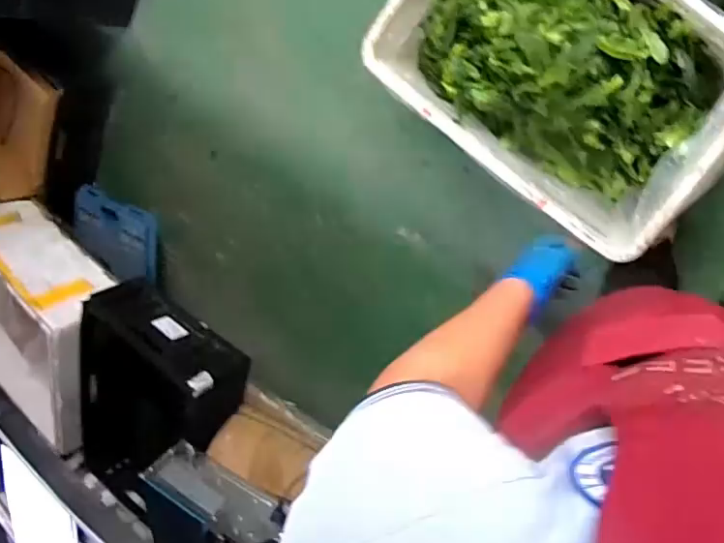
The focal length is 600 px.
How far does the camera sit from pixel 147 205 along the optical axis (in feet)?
6.05

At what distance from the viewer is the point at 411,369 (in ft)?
1.39

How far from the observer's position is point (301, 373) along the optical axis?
1794 millimetres

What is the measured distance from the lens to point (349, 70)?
53.67 inches

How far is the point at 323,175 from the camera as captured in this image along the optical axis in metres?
1.50

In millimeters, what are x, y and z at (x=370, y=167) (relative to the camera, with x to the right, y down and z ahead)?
(19, -244, 1408)

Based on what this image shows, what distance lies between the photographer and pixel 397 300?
59.65 inches

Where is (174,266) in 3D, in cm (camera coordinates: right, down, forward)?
(-61.6, 0.2, 186.5)

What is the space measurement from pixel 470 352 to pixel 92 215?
173.7cm

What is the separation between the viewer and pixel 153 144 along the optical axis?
5.734 feet

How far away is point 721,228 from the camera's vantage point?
104.6 centimetres

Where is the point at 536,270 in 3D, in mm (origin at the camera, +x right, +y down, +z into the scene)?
(170, 0, 566)

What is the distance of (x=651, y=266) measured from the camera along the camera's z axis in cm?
118.6

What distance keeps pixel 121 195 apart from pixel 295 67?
0.80 m
